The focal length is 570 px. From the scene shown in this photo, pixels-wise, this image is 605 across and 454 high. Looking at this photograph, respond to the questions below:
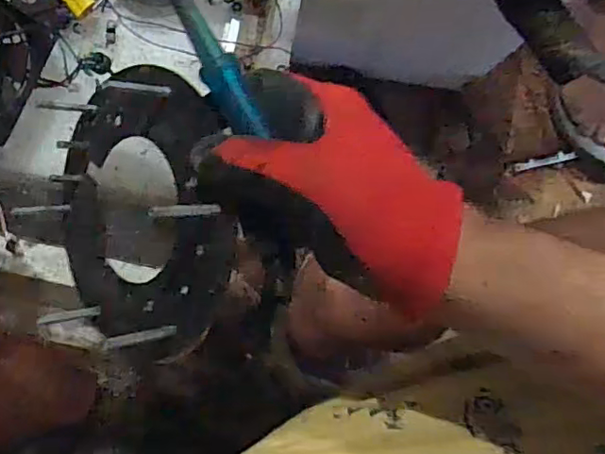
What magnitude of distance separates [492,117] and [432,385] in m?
0.47

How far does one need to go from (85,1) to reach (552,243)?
0.32 m

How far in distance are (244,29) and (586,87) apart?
51.0cm

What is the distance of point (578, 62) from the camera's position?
17.39 inches

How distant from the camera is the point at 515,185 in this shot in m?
0.78

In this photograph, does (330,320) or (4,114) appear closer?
(4,114)

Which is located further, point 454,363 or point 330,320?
point 330,320

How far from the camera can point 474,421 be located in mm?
377

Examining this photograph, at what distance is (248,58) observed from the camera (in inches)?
16.60

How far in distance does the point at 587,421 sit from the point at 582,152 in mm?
525

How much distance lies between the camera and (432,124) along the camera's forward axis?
747mm

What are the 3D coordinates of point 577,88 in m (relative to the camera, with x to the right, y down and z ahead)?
(0.325, -0.176, 0.768)

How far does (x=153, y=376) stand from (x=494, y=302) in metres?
0.53

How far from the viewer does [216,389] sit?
2.354 feet

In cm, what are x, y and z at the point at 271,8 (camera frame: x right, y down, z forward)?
(-2.5, -17.0, 43.0)

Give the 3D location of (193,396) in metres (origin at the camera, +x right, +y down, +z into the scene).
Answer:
(-0.139, 0.206, 0.715)

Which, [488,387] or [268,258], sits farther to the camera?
[268,258]

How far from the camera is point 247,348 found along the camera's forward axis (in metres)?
0.72

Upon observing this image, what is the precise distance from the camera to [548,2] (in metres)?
0.44

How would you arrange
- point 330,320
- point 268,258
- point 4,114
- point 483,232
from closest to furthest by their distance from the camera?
1. point 483,232
2. point 4,114
3. point 330,320
4. point 268,258

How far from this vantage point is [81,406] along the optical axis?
0.68 metres

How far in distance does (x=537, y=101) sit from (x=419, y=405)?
1.701 ft

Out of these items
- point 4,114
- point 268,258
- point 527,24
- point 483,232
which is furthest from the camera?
point 268,258
